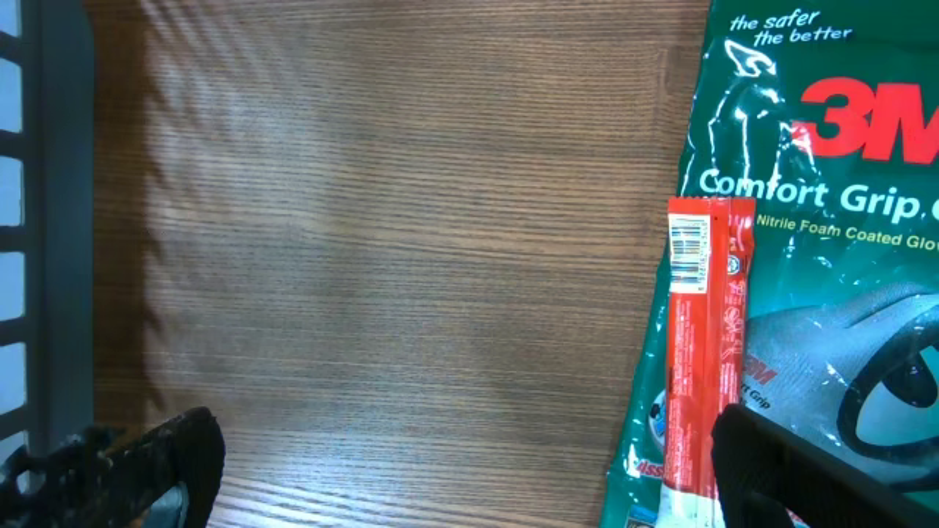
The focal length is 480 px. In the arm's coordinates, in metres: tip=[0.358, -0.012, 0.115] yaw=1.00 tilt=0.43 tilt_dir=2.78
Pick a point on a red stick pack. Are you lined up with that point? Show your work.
Red stick pack: pixel (709, 220)
Going straight down, the gripper lands at: (494, 329)
Offset right in the picture ≈ 0.087 m
Offset up in the picture ≈ 0.049 m
Picture right, in the arm's axes = (cos(yaw), sin(yaw)) = (cos(1.00), sin(1.00)) = (0.540, 0.841)
Picture up, in the arm's axes = (-sin(yaw), cos(yaw)) = (-0.841, 0.540)
Move = offset right × picture right + offset up × picture up = 0.087 × (0.540, 0.841) + 0.049 × (-0.841, 0.540) = (0.006, 0.100) m
Target = tip + move = (0.358, -0.012) + (0.006, 0.100) = (0.364, 0.088) m
Distance to move = √(0.006² + 0.100²) = 0.100 m
Lined up (within 0.02 m)? 0.100 ≥ 0.02, so no
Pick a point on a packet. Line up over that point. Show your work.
Packet: pixel (813, 129)
Going straight down, the gripper lands at: (494, 329)
Offset right in the picture ≈ 0.123 m
Offset up in the picture ≈ 0.084 m
Picture right, in the arm's axes = (cos(yaw), sin(yaw)) = (cos(1.00), sin(1.00)) = (0.540, 0.841)
Picture up, in the arm's axes = (-sin(yaw), cos(yaw)) = (-0.841, 0.540)
Move = offset right × picture right + offset up × picture up = 0.123 × (0.540, 0.841) + 0.084 × (-0.841, 0.540) = (-0.004, 0.149) m
Target = tip + move = (0.358, -0.012) + (-0.004, 0.149) = (0.354, 0.137) m
Distance to move = √((-0.004)² + 0.149²) = 0.149 m
Lined up before the move (within 0.02 m)? 0.149 ≥ 0.02, so no
